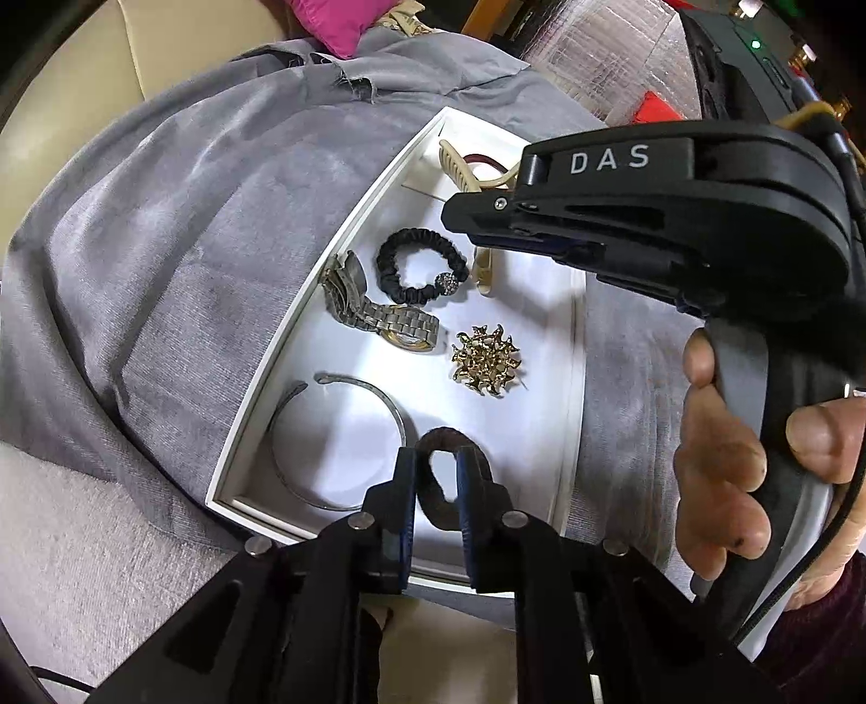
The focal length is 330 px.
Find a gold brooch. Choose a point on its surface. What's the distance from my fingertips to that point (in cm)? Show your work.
Where the fingertips would meet: pixel (431, 458), depth ~ 13.1 cm
Gold brooch: pixel (482, 360), depth ~ 17.4 cm
Ahead = object depth - fingertip depth = 17.4 - 13.1 = 4.3 cm
Right of the fingertips ~ 2.7 cm
Down from the fingertips ~ -4.1 cm
Total distance = sqrt(ahead**2 + right**2 + down**2) = sqrt(4.3**2 + 2.7**2 + (-4.1)**2) = 6.5 cm
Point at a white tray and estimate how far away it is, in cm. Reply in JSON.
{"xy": [338, 441], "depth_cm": 14.3}
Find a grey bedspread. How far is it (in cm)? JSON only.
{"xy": [157, 265], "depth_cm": 14.0}
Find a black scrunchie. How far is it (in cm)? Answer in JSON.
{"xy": [410, 235], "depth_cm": 19.5}
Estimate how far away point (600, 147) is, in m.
0.052
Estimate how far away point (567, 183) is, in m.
0.064
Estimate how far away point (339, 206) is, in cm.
20.3
